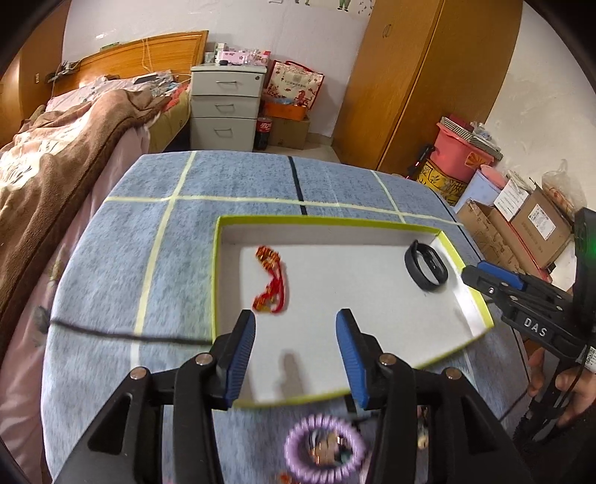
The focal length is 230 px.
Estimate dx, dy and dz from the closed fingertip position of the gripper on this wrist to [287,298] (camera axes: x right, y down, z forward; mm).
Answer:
(-6, 0, 58)

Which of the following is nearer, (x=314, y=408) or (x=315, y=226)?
(x=314, y=408)

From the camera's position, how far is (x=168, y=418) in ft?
0.349

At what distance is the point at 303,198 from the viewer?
0.283 metres

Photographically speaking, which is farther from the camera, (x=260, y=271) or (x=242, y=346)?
(x=260, y=271)

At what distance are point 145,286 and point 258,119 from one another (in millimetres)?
1375

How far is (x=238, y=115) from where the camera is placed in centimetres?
106.0

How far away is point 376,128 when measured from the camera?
0.995m

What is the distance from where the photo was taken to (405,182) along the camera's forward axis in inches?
15.66

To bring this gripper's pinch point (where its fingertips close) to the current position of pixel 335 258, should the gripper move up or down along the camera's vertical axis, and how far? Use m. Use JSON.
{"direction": "up", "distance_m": 0.033}

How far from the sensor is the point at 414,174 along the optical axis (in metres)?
1.019

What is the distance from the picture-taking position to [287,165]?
330 millimetres

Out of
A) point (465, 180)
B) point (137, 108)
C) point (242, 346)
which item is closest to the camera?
point (242, 346)

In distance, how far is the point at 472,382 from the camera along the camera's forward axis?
0.162 metres

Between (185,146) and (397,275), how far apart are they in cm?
136.3

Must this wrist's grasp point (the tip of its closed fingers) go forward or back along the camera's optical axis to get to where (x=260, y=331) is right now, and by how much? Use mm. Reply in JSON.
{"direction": "forward", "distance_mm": 34}

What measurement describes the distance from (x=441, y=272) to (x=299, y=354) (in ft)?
0.645

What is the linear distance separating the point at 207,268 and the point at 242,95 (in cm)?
116.5

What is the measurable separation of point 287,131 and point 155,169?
1350 millimetres

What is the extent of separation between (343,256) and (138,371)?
0.674 feet

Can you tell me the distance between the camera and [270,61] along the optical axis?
3.487ft

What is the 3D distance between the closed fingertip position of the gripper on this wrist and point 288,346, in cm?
4.5

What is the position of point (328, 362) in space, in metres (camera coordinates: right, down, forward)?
(0.026, 0.080, 0.160)

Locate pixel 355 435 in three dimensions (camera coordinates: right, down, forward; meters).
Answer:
(0.040, 0.117, 0.113)

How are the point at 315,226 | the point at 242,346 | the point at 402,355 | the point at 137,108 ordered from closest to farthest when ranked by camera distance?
the point at 242,346, the point at 402,355, the point at 315,226, the point at 137,108

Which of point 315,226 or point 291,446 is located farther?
point 315,226

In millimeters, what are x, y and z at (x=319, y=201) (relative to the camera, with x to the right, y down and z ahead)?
(32, -71, 288)
